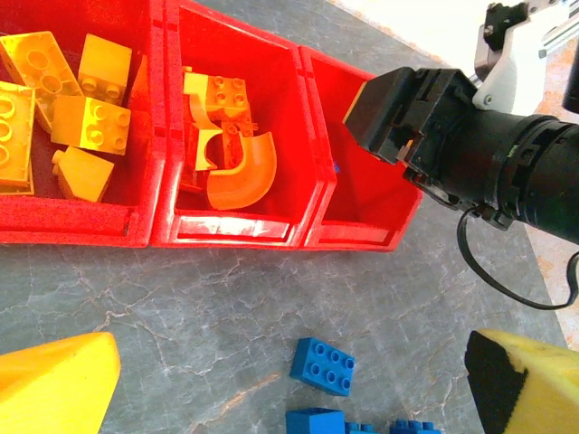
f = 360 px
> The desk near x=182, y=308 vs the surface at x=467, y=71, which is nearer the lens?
Closer: the desk near x=182, y=308
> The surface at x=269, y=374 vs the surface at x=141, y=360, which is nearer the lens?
Closer: the surface at x=141, y=360
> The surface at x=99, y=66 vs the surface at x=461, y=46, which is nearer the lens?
Closer: the surface at x=99, y=66
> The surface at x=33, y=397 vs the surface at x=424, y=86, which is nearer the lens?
Closer: the surface at x=33, y=397
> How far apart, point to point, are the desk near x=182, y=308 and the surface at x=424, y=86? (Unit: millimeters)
224 millimetres
